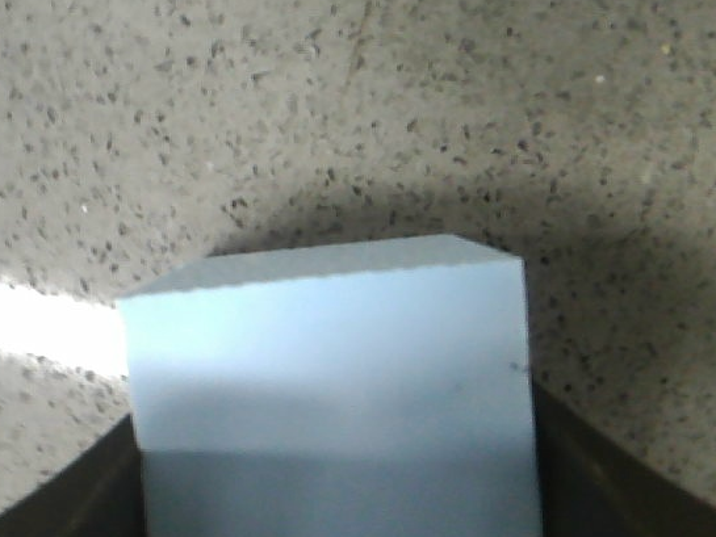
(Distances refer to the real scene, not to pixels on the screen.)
Estimate the distance that separates the spot at pixel x=367, y=331 and the spot at pixel x=82, y=399. Roughly is fine.
The distance separating the spot at pixel x=367, y=331 and the spot at pixel x=82, y=399 is roughly 95 millimeters.

Estimate the distance that separates the spot at pixel x=97, y=435 and the spot at pixel x=338, y=110. Roughly is fine.
The distance separating the spot at pixel x=97, y=435 and the spot at pixel x=338, y=110 is roughly 98 millimeters.

Estimate the distance that separates the spot at pixel x=187, y=185 and the spot at pixel x=288, y=499. Roughly is fine.
The distance separating the spot at pixel x=187, y=185 and the spot at pixel x=288, y=499 is roughly 84 millimeters.

How much farther off is the spot at pixel x=338, y=110 than the spot at pixel x=288, y=499? Roughly is fine.
In this image, the spot at pixel x=338, y=110 is behind the spot at pixel x=288, y=499 by roughly 56 millimeters.

Has the spot at pixel x=367, y=331 got more than 60 millimeters of space between it and the camera?
Yes

How far is the spot at pixel x=82, y=399 from me, looking through this camera? Roughly is fine.
The depth of the spot at pixel x=82, y=399 is 158 millimeters.

Where along the depth axis is the spot at pixel x=97, y=435, counting from the camera? Roughly is fine.
The spot at pixel x=97, y=435 lies at roughly 159 millimeters from the camera.

